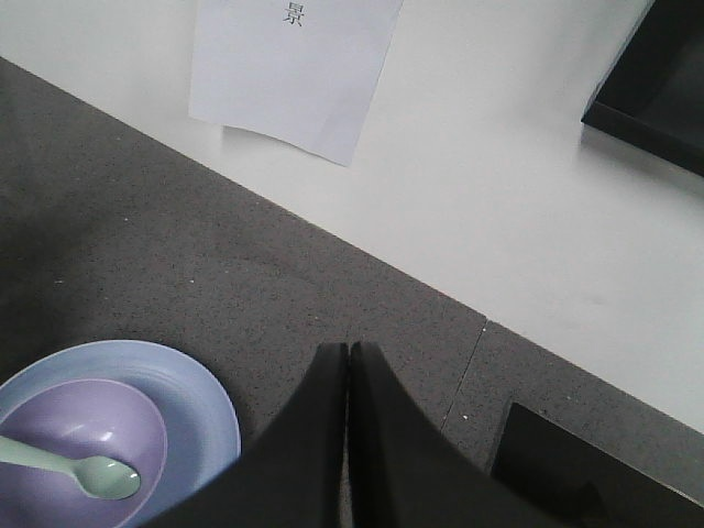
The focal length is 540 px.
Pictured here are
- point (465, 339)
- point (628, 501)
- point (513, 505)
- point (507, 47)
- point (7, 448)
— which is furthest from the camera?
point (465, 339)

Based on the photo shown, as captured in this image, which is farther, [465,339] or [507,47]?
[465,339]

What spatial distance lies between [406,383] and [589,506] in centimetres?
20.9

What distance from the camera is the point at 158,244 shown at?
0.680 m

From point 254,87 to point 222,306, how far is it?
0.255 m

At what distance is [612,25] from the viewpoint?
46.8cm

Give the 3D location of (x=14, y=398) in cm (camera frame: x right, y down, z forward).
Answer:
(-30.0, 14.1, 48.8)

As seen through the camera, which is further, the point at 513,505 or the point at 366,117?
the point at 366,117

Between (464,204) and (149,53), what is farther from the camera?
(149,53)

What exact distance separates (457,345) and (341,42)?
0.375 meters

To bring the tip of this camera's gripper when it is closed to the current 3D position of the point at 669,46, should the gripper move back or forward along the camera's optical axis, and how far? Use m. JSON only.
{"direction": "forward", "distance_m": 0.288}

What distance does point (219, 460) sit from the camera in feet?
1.579

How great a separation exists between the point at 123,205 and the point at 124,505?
0.390 metres

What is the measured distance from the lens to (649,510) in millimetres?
550

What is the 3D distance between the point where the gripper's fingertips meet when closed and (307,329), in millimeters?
524

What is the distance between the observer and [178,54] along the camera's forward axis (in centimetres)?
68.8

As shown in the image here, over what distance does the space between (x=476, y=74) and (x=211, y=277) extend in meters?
0.378

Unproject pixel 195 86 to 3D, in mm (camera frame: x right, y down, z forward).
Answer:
(-182, -179, 637)

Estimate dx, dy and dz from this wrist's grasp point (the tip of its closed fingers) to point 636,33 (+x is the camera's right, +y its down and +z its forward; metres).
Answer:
(0.212, -0.185, 0.294)

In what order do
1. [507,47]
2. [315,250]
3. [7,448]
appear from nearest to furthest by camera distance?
1. [7,448]
2. [507,47]
3. [315,250]

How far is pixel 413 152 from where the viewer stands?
0.621 meters

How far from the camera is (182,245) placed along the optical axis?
0.689m

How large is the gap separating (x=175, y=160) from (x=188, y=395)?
0.399m

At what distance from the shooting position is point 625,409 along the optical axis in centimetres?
64.8

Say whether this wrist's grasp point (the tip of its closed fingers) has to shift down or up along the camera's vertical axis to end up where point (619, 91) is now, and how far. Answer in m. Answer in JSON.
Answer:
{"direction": "up", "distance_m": 0.148}

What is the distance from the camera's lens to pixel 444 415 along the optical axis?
23.38 inches

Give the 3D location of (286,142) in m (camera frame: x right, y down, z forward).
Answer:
(-0.083, -0.124, 0.685)
